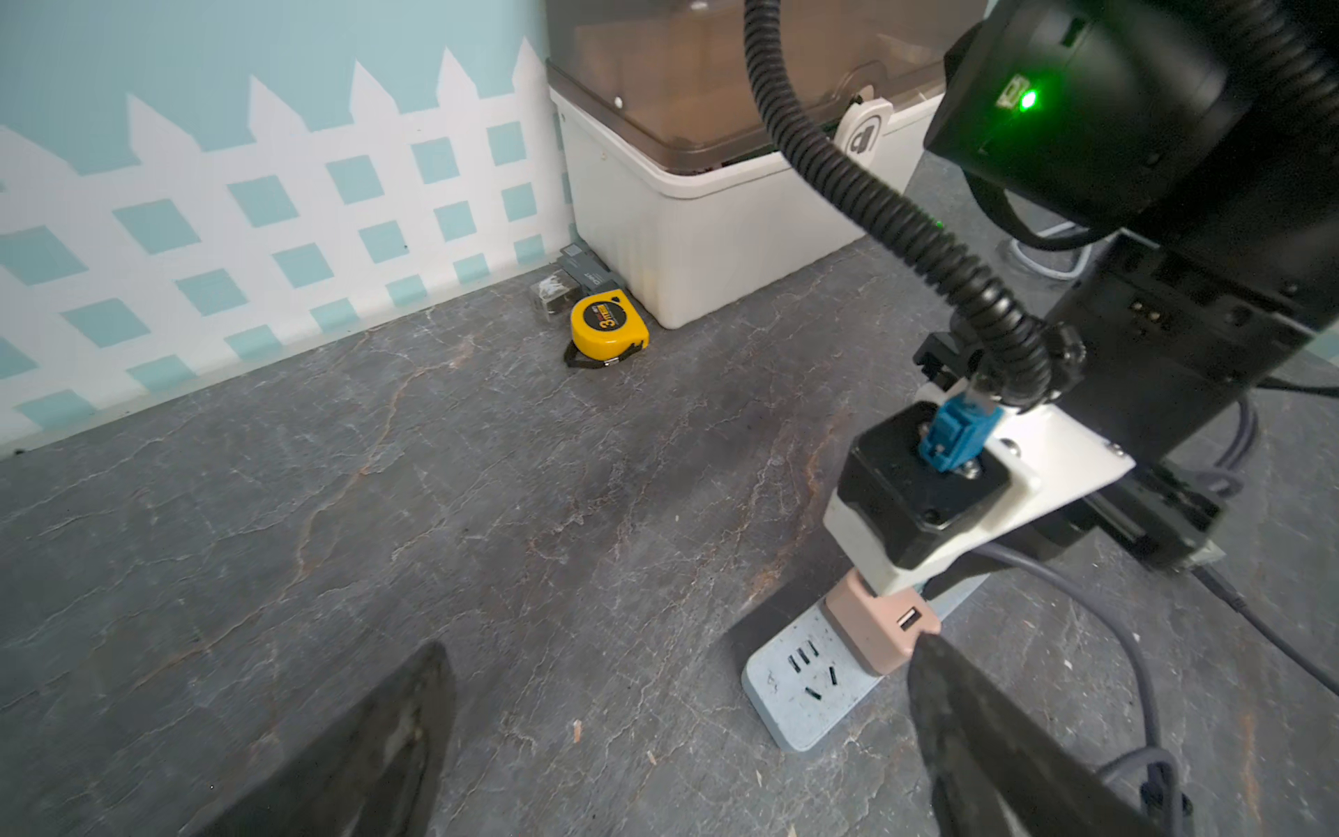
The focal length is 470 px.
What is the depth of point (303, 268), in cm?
37.2
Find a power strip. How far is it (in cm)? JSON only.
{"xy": [806, 681], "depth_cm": 23.4}
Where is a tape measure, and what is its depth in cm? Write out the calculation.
Location: (611, 335)
Edges: (590, 296), (612, 363)
Span in pixels = sqrt((612 - 590)^2 + (363 - 296)^2) = 71 px
Actual span ≈ 5.8 cm
Depth = focal length * actual span / span in pixels = 470 * 5.8 / 71 = 38.4 cm
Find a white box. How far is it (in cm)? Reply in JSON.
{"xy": [704, 236], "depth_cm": 33.5}
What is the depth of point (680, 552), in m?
0.294
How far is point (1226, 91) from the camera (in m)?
0.115
